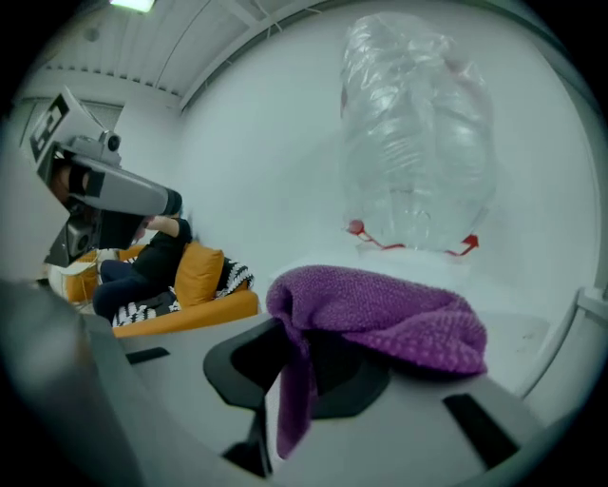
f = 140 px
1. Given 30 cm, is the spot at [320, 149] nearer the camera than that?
no
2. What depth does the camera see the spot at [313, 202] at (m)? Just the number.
0.508
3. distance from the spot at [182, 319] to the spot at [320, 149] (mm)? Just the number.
788
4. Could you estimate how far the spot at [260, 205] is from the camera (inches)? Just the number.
25.1
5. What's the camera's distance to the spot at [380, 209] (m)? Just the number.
0.388
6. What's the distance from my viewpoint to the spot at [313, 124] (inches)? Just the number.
19.3
